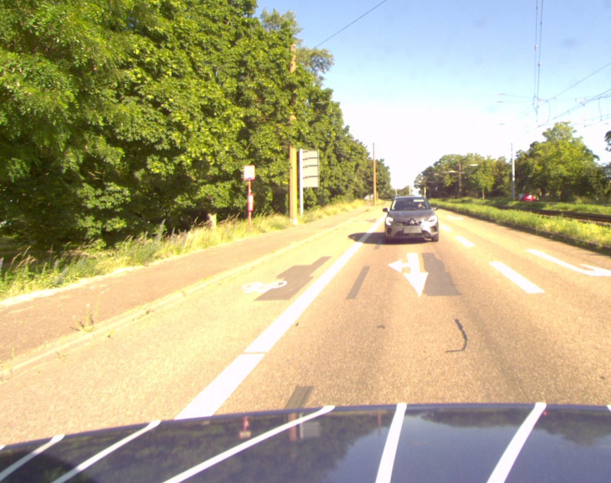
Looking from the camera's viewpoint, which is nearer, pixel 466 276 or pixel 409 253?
pixel 466 276

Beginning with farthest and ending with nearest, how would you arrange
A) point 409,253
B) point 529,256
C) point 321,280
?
point 409,253 > point 529,256 > point 321,280

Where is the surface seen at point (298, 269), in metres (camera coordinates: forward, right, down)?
(10.35, -0.03, 0.65)

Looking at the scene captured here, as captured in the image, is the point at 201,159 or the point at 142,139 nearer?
the point at 142,139

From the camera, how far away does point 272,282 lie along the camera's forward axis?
29.8 feet

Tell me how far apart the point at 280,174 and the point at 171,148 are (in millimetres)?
12623

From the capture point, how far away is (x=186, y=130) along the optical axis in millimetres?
10570

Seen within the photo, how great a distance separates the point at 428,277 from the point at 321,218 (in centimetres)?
2426

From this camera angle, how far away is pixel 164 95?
10.4 meters

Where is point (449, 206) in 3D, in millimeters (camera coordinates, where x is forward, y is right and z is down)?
(42669, 15955, -3747)

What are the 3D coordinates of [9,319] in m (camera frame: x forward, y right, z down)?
(7.36, -4.12, 1.06)

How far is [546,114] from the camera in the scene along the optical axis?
21.6 m

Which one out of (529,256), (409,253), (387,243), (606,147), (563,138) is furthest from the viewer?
(563,138)

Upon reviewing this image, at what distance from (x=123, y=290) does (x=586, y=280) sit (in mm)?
8766

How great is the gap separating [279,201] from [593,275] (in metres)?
25.6

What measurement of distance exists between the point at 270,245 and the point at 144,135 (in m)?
6.36

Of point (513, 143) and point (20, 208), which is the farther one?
point (513, 143)

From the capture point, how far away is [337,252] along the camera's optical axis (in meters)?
13.1

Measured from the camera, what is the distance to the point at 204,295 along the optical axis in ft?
27.3

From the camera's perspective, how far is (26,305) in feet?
27.2

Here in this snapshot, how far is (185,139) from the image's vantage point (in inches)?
420

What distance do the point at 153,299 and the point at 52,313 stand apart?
133cm

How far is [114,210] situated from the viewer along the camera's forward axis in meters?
11.9
